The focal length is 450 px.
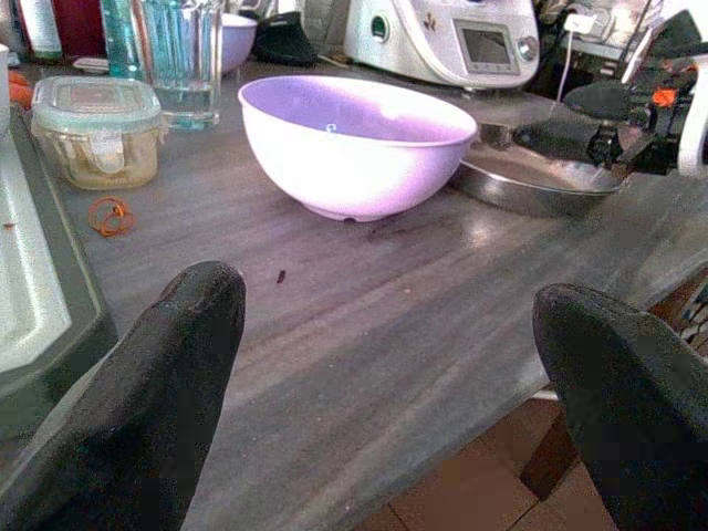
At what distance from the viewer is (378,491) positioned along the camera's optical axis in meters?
0.148

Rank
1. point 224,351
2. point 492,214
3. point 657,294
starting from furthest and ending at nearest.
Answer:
1. point 492,214
2. point 657,294
3. point 224,351

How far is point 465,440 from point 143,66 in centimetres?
36.6

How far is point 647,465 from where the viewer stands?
6.6cm

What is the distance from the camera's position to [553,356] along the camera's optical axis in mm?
94

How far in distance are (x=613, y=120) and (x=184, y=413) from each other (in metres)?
0.341

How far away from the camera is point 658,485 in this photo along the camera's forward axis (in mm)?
64

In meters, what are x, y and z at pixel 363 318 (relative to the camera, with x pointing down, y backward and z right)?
(0.024, -0.213, 0.002)

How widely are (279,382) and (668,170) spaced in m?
0.299

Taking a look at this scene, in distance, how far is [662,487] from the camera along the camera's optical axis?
63 millimetres

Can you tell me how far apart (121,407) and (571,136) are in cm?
35.7

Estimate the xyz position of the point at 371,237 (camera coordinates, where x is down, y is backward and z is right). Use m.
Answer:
(-0.018, -0.277, 0.008)

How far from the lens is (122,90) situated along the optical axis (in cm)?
29.6

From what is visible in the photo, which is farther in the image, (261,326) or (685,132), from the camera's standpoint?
(685,132)

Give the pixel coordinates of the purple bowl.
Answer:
[354,138]

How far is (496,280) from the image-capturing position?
0.839ft

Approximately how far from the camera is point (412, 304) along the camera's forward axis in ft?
0.745

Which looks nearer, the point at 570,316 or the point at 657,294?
the point at 570,316
